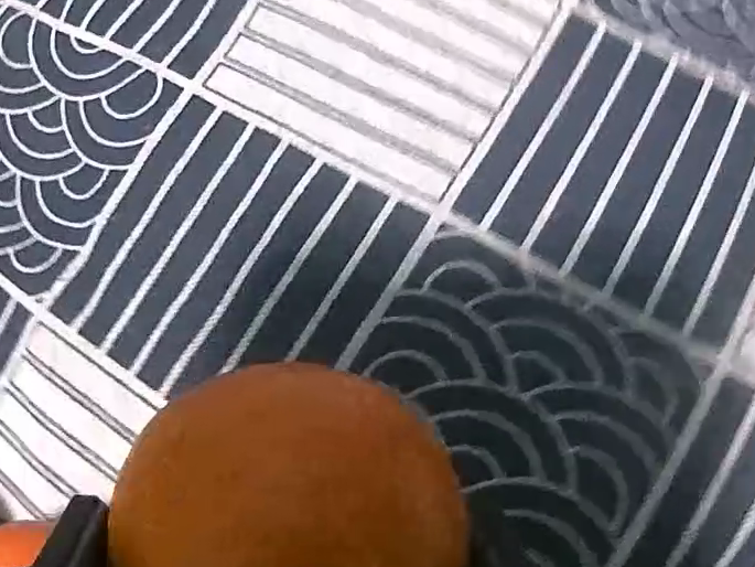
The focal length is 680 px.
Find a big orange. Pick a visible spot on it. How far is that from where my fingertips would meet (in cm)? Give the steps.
Where the fingertips would meet: pixel (287, 529), depth ≈ 12.9 cm
Big orange: pixel (290, 545), depth ≈ 8.8 cm
Forward = object depth − fingertip depth = 8.8 − 12.9 = -4.1 cm
Right of the fingertips ≈ 0.0 cm
Down from the fingertips ≈ -0.9 cm
Total distance = √(forward² + right² + down²) = √((-4.1)² + 0.0² + (-0.9)²) = 4.2 cm
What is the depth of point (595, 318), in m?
0.137
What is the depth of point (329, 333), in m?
0.153
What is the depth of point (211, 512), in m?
0.092
